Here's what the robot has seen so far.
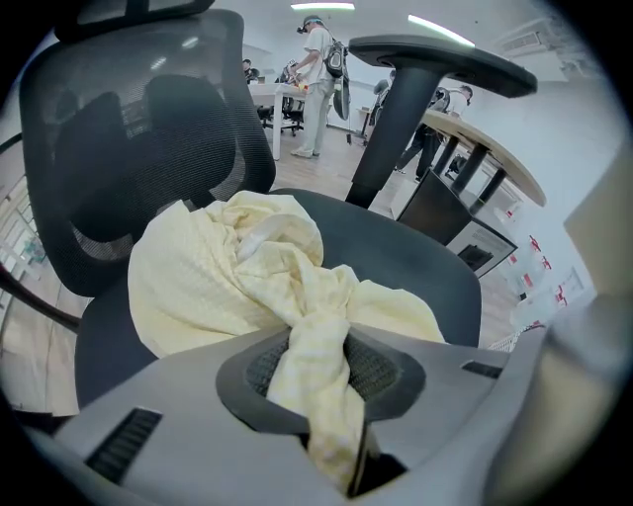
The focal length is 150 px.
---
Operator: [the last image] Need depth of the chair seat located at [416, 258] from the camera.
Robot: roughly 20.7 centimetres
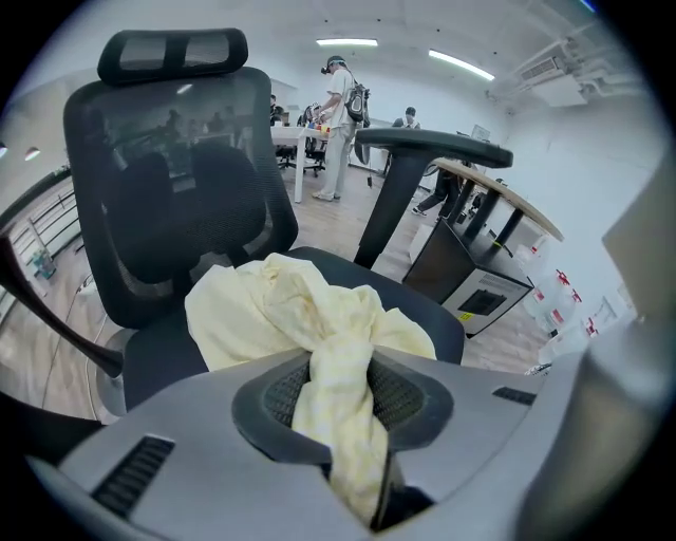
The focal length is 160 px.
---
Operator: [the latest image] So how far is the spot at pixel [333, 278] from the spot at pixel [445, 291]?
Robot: roughly 58.7 centimetres
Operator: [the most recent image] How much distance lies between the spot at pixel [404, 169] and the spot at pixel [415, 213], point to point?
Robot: roughly 264.4 centimetres
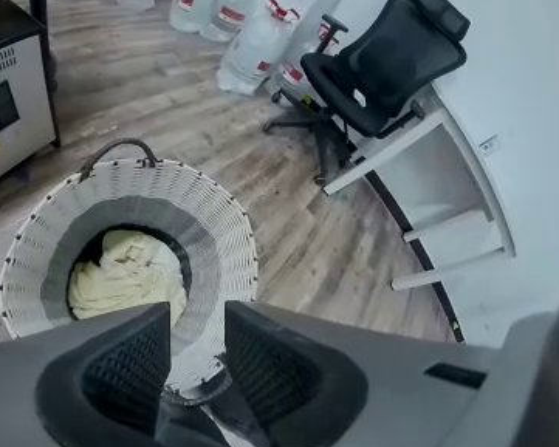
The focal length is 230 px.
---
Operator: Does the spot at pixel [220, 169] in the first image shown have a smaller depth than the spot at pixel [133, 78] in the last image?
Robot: yes
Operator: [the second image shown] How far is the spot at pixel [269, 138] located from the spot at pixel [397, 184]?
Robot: roughly 35.7 centimetres
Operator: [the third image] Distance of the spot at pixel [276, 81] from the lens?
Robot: roughly 155.1 centimetres
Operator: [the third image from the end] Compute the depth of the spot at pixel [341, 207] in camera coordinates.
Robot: roughly 28.1 centimetres
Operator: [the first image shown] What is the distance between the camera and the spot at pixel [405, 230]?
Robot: roughly 24.1 centimetres
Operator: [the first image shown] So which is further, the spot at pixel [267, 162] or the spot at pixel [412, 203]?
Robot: the spot at pixel [412, 203]
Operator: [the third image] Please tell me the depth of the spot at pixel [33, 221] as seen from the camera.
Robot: roughly 25.7 centimetres
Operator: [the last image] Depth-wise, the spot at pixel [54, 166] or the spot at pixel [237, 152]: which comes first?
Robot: the spot at pixel [54, 166]
